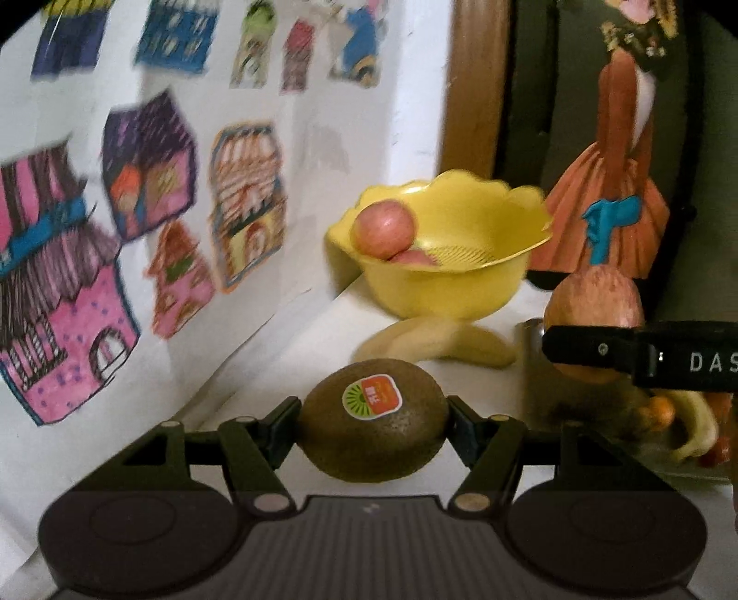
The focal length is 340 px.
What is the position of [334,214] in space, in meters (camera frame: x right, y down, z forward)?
(-0.037, -0.107, 0.334)

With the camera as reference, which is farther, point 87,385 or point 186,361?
point 186,361

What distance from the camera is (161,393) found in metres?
0.158

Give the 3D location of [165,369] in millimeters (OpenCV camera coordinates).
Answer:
(-111, 26, 159)

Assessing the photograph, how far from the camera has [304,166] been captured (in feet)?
0.835

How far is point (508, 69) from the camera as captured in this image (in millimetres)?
488

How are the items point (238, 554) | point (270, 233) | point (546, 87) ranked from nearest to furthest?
1. point (238, 554)
2. point (270, 233)
3. point (546, 87)

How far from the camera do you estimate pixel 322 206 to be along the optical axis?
30.4 centimetres

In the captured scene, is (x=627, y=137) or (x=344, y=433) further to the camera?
(x=627, y=137)

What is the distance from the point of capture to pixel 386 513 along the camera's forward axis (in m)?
0.056

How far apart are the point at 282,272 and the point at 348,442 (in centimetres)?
18.3

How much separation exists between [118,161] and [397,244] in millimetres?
253

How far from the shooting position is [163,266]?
0.478 ft

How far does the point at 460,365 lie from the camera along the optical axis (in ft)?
0.956

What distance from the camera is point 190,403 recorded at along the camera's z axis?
7.59 inches

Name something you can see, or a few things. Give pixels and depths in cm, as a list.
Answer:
- kiwi (372, 420): 11.5 cm
- banana (438, 346): 28.3 cm
- yellow bowl (461, 286): 26.8 cm

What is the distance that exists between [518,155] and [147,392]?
71.2 cm

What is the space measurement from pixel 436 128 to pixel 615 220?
2.059 ft
